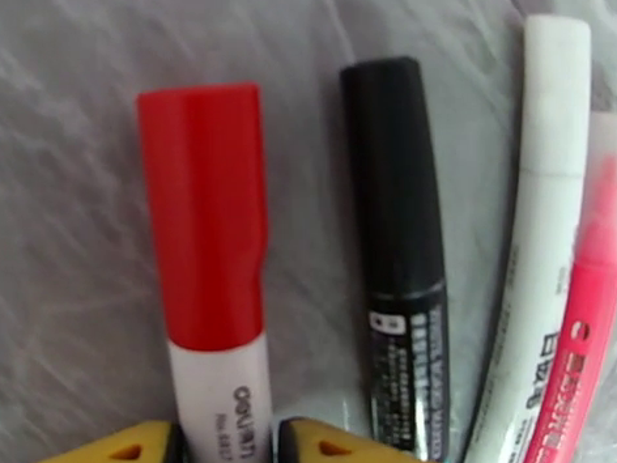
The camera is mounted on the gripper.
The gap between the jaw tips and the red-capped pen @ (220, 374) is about 2 cm.
